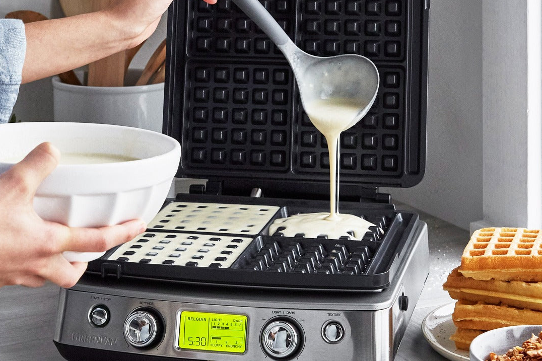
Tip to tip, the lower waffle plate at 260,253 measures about 10.3 inches.
